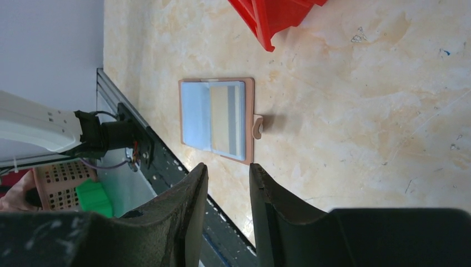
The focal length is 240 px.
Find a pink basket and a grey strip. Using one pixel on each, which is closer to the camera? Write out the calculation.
Pink basket: at (61, 181), depth ≈ 81.5 cm
Grey strip: at (232, 119), depth ≈ 29.6 cm
Compare the depths: 29.6 < 81.5
Closer: grey strip
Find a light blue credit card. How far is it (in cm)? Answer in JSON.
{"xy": [195, 114], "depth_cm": 34.9}
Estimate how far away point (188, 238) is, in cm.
8.2
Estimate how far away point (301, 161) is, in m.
0.24
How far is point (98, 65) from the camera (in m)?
0.72
